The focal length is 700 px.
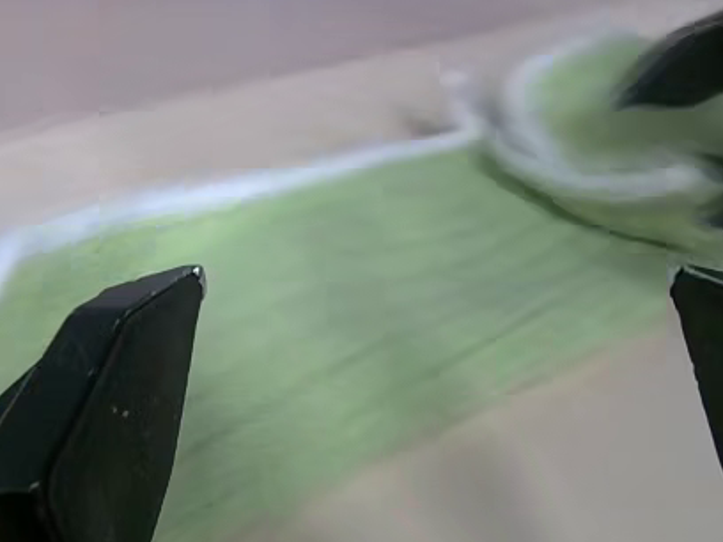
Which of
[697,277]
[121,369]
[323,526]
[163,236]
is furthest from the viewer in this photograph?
[163,236]

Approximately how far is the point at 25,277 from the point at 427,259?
0.128 meters

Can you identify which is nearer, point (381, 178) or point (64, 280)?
point (64, 280)

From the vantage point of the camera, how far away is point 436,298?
23.6cm

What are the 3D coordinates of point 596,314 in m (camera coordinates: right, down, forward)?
(0.081, 0.015, 0.243)

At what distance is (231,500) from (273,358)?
0.046 m

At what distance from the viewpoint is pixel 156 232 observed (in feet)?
0.759

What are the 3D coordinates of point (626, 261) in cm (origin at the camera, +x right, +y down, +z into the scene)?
(10.1, -0.4, 26.4)

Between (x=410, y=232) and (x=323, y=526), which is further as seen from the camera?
(x=410, y=232)

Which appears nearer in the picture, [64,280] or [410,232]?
[64,280]

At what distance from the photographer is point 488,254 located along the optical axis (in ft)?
0.840

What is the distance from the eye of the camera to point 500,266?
25.2 cm

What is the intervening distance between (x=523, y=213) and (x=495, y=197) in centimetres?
1.3

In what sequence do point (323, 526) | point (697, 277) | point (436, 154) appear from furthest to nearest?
1. point (436, 154)
2. point (323, 526)
3. point (697, 277)

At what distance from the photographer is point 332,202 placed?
0.267 m

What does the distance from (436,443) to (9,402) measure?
14.4cm

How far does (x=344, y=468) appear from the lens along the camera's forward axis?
185 mm

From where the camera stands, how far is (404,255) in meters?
0.249

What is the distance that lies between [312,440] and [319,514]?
0.069 feet

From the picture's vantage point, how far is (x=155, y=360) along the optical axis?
84 millimetres

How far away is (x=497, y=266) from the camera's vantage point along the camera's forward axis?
25.2cm

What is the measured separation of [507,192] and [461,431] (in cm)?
11.8

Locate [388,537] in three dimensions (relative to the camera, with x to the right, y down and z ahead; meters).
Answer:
(0.007, 0.066, 0.174)
